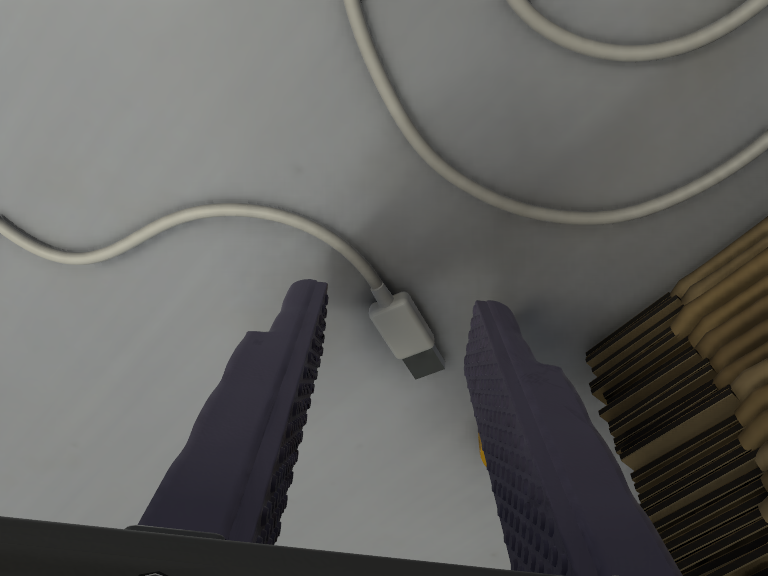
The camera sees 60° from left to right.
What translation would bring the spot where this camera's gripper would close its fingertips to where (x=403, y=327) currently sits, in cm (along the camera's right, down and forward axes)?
(0.3, 0.2, 2.4)

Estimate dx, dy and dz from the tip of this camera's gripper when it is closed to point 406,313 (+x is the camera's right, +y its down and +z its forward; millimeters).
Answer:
(4, -3, 21)

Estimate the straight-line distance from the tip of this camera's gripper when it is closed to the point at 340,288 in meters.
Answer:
0.034

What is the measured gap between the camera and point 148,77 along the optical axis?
7.66 inches

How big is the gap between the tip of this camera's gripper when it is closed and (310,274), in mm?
41

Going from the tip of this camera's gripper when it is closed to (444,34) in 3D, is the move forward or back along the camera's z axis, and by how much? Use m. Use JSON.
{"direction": "back", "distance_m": 0.024}

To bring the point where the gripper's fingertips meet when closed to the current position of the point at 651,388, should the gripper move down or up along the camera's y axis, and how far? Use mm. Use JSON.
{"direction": "down", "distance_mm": 19}

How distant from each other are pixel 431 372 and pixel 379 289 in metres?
0.041

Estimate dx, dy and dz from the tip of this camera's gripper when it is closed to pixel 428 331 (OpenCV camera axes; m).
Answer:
(0.012, 0.003, 0.028)

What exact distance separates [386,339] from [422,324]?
0.55 inches

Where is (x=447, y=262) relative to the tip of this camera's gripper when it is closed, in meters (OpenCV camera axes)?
(0.017, -0.021, 0.018)

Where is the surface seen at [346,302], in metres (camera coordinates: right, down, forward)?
(-0.013, 0.005, 0.237)

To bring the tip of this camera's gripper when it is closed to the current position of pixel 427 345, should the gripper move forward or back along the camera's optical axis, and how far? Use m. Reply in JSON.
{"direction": "forward", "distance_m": 0.028}

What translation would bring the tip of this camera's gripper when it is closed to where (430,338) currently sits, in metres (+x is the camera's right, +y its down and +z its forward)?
(0.012, 0.006, 0.028)

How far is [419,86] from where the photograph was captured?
7.59 inches

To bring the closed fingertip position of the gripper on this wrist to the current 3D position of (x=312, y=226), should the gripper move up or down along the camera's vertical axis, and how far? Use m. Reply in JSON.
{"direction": "up", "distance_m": 0.032}

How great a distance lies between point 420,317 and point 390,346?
0.051 ft

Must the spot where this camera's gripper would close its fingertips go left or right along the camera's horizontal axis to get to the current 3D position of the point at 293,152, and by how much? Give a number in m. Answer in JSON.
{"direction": "left", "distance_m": 0.032}

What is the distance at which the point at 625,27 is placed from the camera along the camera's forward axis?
0.181 meters

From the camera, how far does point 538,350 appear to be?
0.804ft
